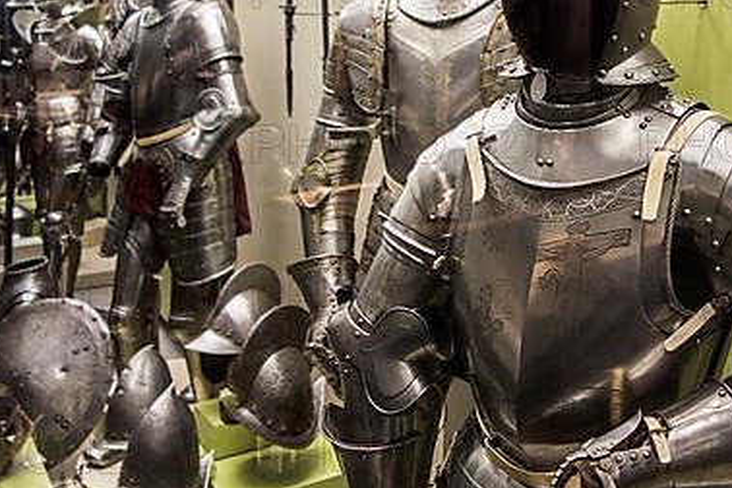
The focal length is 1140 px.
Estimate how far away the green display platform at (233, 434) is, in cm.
314.8
